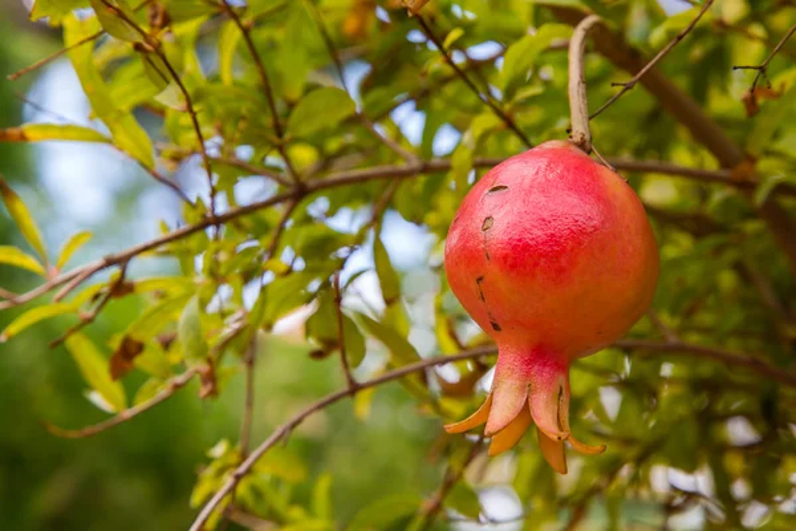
Guess how far the green leaf at (101,94) is from the lens. In centimeters, please.
Answer: Approx. 54.4 cm.
Guess how far the yellow leaf at (96,371) is from the lens. In centimeters, please.
Answer: Approx. 60.3 cm.
Guess how far the pomegranate stem at (580,85) is from the lens. In centimeters, please.
Answer: Approx. 43.4 cm.
